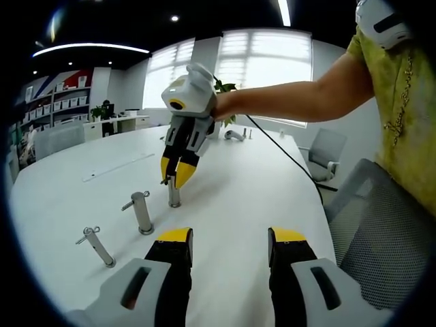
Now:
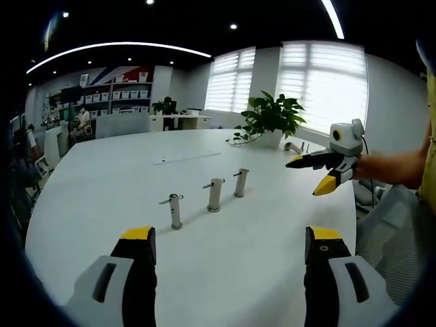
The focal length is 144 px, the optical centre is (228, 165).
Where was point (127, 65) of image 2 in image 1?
[68, 70]
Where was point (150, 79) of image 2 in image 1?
[89, 83]
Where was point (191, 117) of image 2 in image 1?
[129, 118]
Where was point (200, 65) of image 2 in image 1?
[138, 63]
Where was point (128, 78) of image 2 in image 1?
[68, 84]
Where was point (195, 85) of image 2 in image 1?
[132, 84]
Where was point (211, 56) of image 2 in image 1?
[149, 52]
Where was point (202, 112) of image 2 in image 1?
[140, 111]
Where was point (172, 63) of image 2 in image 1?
[110, 63]
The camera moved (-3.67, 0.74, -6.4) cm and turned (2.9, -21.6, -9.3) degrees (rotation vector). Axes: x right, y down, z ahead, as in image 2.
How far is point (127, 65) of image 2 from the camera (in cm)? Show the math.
Same point in image 1: (68, 70)
Lens distortion: too large to triangulate
Estimated depth ≈ 315.5 cm
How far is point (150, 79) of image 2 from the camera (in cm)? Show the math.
Same point in image 1: (89, 83)
Lens distortion: too large to triangulate
Estimated depth ≈ 387.3 cm
